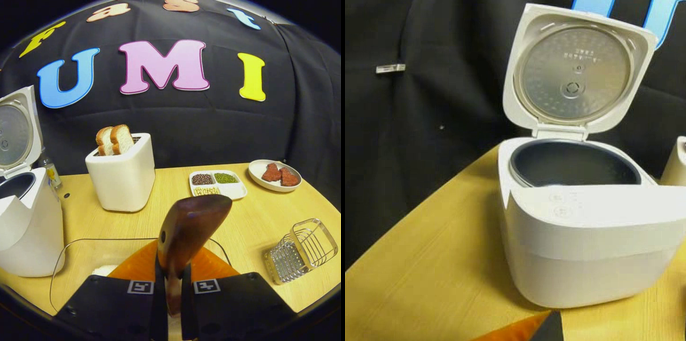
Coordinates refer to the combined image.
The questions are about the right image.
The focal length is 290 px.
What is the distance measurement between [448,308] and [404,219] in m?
0.230

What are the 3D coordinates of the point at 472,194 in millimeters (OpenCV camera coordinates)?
(-96, 55, 615)

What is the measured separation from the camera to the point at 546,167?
0.496 m

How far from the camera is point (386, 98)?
0.839 meters

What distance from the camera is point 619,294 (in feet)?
1.086

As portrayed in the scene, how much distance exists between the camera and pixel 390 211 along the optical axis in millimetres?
960

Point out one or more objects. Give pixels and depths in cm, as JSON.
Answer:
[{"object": "rice cooker", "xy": [584, 234], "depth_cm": 25.1}]

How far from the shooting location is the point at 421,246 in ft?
1.477

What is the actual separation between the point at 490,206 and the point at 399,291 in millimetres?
275

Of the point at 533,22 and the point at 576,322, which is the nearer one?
the point at 576,322

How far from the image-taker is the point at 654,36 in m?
0.397

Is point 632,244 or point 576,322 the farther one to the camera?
point 576,322

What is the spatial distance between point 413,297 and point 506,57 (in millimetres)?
713

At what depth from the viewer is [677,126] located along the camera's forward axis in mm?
722

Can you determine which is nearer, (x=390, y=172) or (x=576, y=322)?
(x=576, y=322)

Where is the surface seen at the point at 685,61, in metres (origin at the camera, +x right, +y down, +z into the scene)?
(0.443, -0.365, 0.639)

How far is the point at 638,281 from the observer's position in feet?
1.056

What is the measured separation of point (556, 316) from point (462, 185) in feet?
1.722
